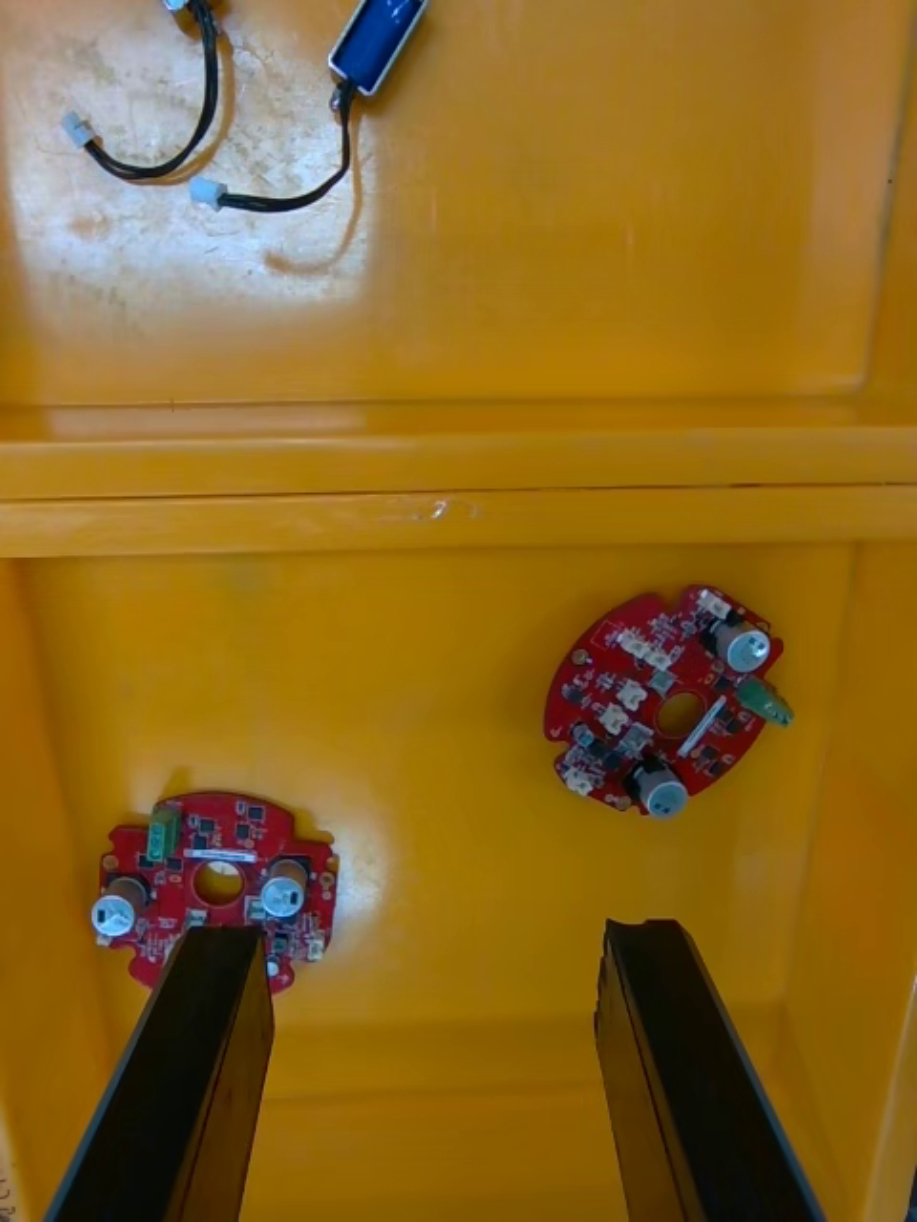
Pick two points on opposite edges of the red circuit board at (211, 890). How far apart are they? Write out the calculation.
True size: about 9.1 cm
Endpoints: (101, 885), (335, 896)
Apparent size = sqrt((335 - 101)^2 + (896 - 885)^2) = 234 px
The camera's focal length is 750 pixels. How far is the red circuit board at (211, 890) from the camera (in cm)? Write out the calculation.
Depth = focal length * true size / apparent size = 750 * 9.1 / 234 = 29.2 cm
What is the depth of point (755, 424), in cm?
20.3
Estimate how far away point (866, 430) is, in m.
0.20
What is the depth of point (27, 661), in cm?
26.6
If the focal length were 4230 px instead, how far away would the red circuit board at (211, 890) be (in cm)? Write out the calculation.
Depth = focal length * true size / apparent size = 4230 * 9.1 / 234 = 164.5 cm
